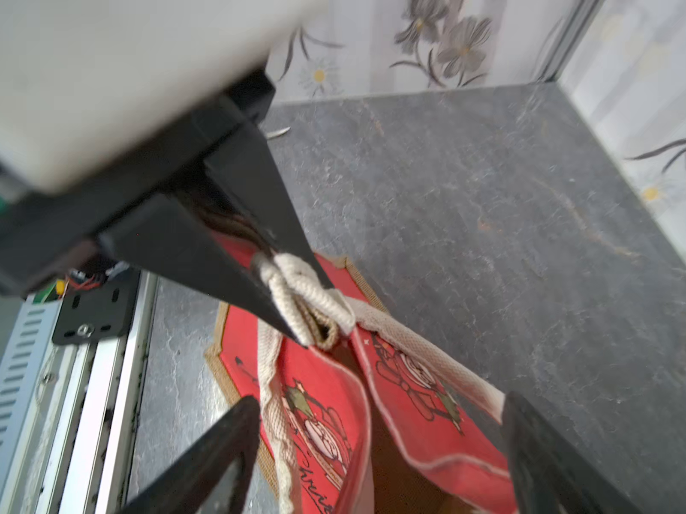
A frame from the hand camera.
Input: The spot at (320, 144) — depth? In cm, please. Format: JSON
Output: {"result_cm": 47.8}
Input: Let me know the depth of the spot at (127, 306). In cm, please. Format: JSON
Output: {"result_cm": 36.5}
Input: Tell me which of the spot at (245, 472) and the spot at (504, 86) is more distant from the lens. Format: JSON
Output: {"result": "spot at (504, 86)"}
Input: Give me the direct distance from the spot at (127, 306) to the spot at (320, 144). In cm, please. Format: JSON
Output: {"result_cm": 32.9}
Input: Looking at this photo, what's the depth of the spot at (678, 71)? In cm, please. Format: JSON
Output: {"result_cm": 35.5}
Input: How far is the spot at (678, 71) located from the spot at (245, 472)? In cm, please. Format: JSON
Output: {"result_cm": 65.5}
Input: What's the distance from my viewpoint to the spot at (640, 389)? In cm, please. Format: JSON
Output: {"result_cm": 29.4}
